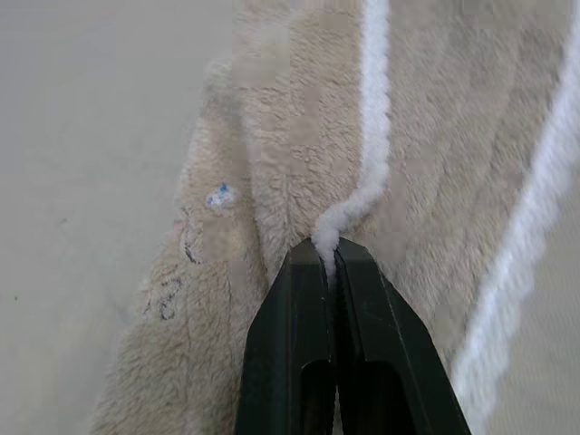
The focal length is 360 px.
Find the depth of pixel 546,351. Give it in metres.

0.083 m

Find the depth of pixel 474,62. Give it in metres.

0.102 m

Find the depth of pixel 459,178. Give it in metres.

0.095 m

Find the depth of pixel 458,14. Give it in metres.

0.108 m

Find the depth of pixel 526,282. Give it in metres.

0.086 m

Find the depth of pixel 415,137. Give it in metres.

0.099 m

